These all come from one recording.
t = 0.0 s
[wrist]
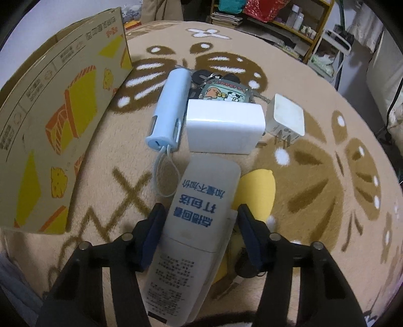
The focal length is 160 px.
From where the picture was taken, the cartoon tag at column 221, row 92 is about 14.9 cm away.
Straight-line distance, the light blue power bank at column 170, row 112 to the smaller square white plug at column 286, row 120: 12.1 cm.
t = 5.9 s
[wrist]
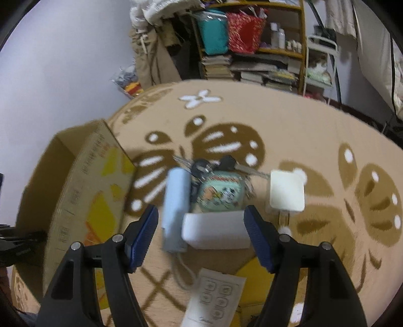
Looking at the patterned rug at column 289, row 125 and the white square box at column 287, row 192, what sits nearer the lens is the white square box.
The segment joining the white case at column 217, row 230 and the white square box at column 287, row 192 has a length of 9.2 cm.
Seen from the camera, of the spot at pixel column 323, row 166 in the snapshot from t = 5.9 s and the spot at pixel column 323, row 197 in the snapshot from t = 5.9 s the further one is the spot at pixel column 323, row 166 in the snapshot from t = 5.9 s.
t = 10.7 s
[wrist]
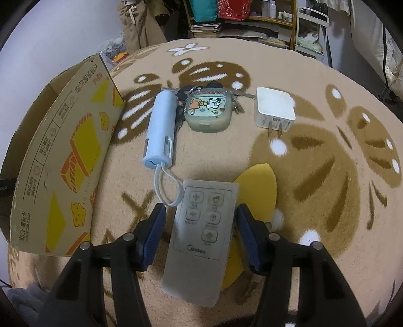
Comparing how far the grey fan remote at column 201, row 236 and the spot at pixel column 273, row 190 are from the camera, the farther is the spot at pixel column 273, row 190.
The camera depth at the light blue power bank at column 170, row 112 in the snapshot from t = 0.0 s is 13.5 cm.
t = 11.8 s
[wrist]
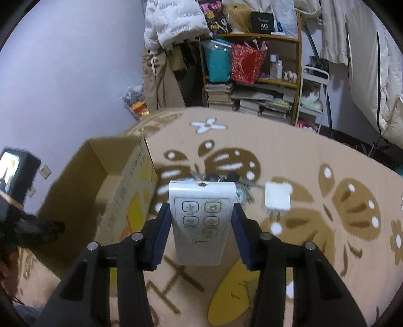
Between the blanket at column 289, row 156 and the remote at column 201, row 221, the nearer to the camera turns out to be the remote.
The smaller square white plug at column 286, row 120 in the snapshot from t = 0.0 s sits 14.5 cm from the camera.
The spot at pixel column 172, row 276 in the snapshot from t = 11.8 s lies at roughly 17.5 cm from the camera.
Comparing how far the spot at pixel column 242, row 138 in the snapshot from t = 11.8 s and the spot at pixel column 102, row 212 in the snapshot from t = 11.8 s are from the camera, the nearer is the spot at pixel column 102, row 212 in the snapshot from t = 11.8 s.
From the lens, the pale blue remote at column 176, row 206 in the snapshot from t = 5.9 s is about 17.2 cm away.
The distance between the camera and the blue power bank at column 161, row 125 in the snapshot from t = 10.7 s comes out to 15.7 cm.
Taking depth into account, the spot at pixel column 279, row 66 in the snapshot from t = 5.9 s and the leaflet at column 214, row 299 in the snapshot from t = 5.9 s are 111.9 cm apart.
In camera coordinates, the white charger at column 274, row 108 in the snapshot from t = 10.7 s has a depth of 14.6 cm.
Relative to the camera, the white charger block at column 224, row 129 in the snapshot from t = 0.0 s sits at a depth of 11.3 cm.
